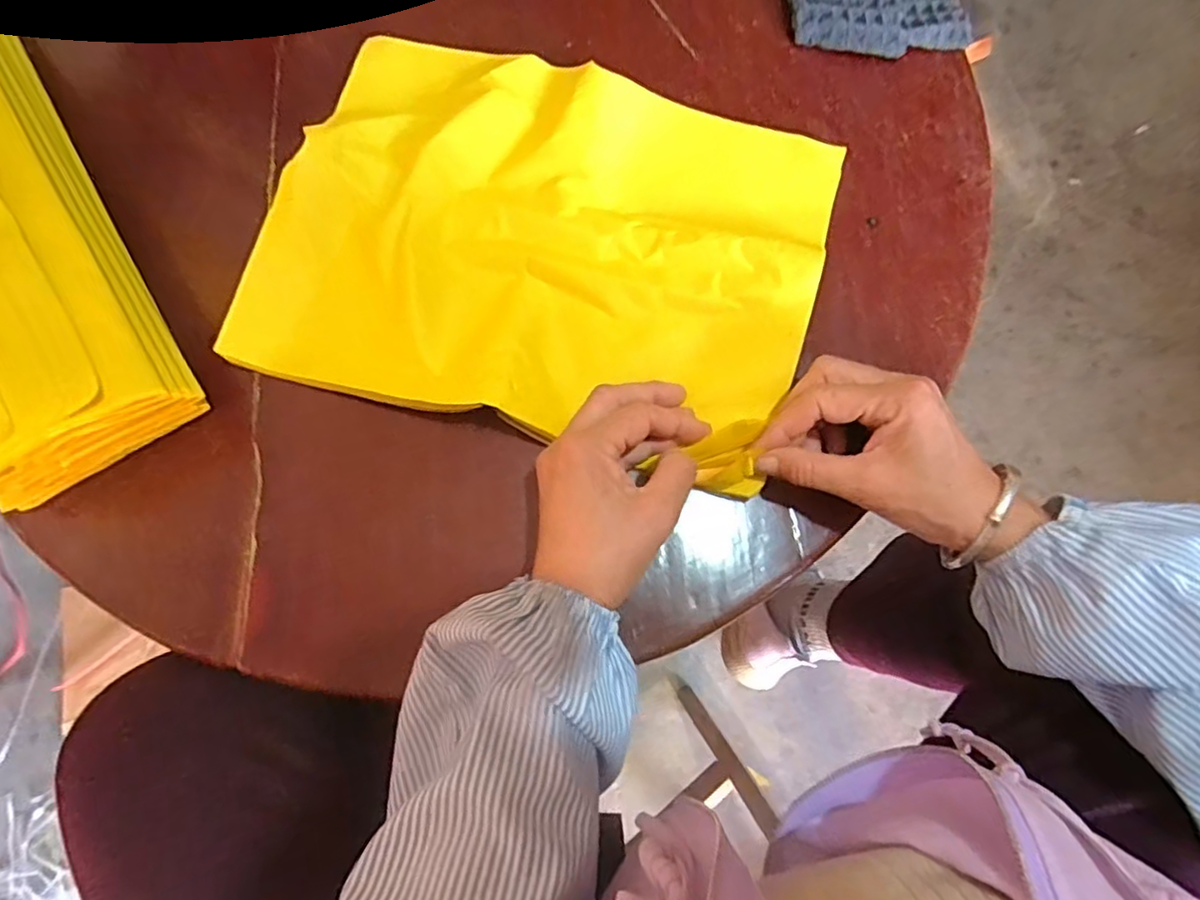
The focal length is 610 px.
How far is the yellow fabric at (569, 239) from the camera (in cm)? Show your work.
Endpoints: (276, 185), (808, 325)
Actual size: about 35.1 cm
Size in the image = sqrt((808 - 276)^2 + (325 - 185)^2) = 550 px
Depth = focal length * actual size / size in the image = 610 * 35.1 / 550 = 38.9 cm
